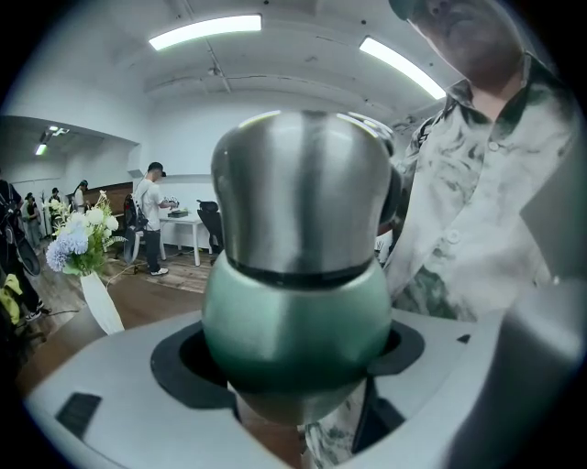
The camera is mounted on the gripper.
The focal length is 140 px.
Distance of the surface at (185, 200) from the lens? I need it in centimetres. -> In camera coordinates, the surface at (185, 200) has a depth of 221.6cm.
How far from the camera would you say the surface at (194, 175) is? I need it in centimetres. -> Along the camera's viewing axis, the surface at (194, 175) is 210.6cm out.
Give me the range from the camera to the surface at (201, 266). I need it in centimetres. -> From the lens, the surface at (201, 266) is about 208.1cm away.
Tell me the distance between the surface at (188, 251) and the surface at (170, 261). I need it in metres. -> The surface at (188, 251) and the surface at (170, 261) sit about 0.481m from each other.
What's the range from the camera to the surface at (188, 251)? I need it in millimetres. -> The surface at (188, 251) sits 2478mm from the camera.
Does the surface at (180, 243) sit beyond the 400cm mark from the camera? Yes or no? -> No
